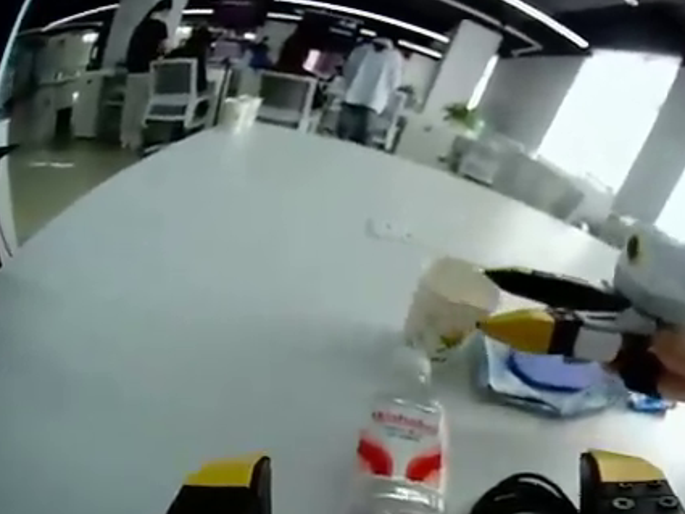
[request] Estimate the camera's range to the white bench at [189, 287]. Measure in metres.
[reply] 0.300 metres
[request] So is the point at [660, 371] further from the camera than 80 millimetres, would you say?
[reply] yep
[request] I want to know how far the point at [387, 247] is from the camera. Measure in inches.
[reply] 18.2 inches
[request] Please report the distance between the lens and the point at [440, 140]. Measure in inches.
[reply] 118.9 inches
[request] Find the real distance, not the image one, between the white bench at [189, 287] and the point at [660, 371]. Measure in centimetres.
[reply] 42.0 centimetres
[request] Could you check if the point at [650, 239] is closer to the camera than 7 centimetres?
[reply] nope
